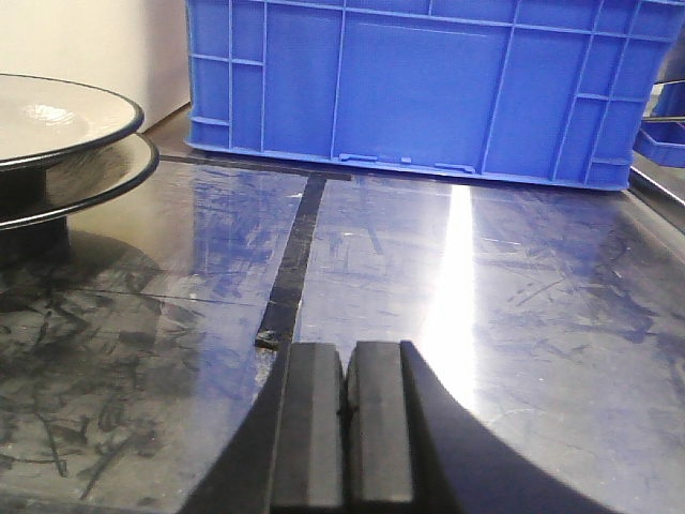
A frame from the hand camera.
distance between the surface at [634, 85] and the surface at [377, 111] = 21.9 centimetres
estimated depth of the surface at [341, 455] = 8.1 centimetres
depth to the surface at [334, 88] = 47.6 centimetres
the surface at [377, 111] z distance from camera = 48.4 centimetres
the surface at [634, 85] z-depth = 45.5 centimetres
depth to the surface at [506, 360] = 26.6 centimetres
